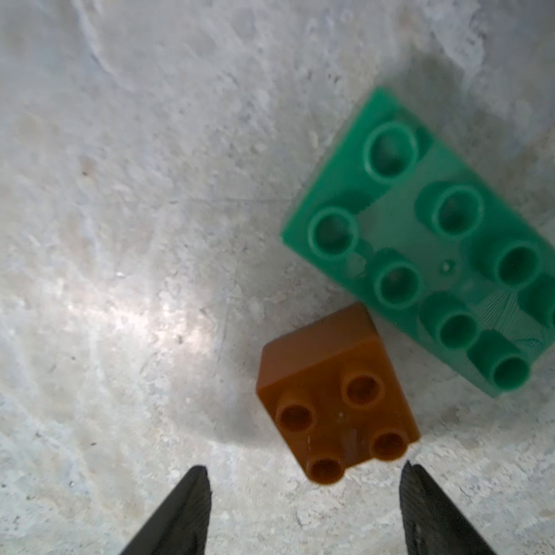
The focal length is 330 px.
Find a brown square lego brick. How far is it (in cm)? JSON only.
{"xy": [330, 395], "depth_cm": 7.7}
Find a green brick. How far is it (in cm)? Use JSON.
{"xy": [400, 224], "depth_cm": 6.5}
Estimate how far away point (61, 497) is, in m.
0.12
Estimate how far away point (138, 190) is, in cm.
8.2
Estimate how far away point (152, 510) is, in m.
0.12
